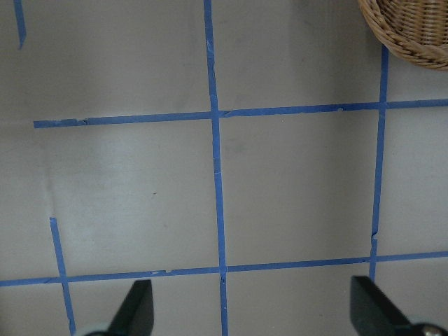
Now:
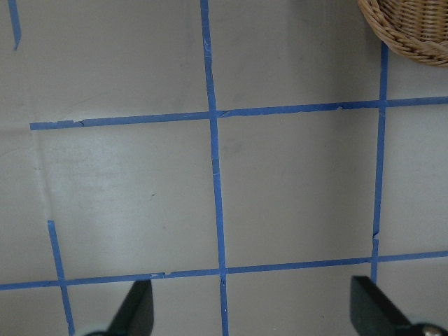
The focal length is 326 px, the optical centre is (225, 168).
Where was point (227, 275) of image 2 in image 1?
[227, 273]
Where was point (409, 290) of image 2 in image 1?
[407, 289]
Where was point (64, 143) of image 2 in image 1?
[67, 141]
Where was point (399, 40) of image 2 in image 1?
[399, 43]
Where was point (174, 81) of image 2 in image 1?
[177, 81]
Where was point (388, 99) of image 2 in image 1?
[388, 101]
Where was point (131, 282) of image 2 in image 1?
[132, 280]
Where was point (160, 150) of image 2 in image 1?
[162, 149]
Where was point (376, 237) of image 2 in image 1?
[375, 237]
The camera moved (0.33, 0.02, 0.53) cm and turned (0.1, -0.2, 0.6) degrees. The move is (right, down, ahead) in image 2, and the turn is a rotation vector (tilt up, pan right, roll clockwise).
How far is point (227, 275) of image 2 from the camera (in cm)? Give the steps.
In image 1: (227, 273)
Lens distortion: small
With the camera's turn undone = (227, 273) rotated by (-0.1, 0.2, -0.6) degrees = (229, 274)
Disparity in x = 229 - 227 = 2 px, too small to triangulate
Depth ≈ 50.3 cm
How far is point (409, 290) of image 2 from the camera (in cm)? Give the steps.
In image 1: (407, 289)
Lens distortion: small
With the camera's turn undone = (407, 289) rotated by (-0.1, 0.2, -0.6) degrees = (410, 288)
Disparity in y = 288 - 290 = -2 px, too small to triangulate
Depth ≈ 52.1 cm
